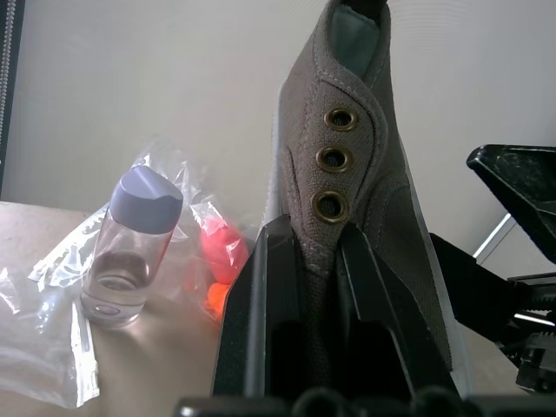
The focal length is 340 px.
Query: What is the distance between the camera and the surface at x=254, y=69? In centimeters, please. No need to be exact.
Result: Maybe 57 cm.
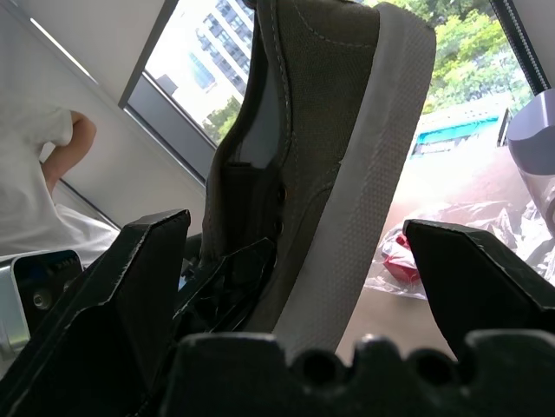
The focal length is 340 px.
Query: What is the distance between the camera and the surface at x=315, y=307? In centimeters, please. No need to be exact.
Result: Maybe 11 cm.
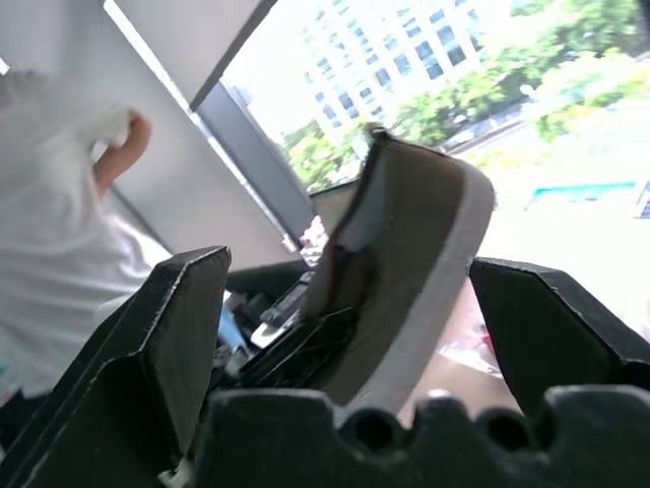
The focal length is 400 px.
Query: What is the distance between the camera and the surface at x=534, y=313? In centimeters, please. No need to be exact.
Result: Maybe 8 cm.
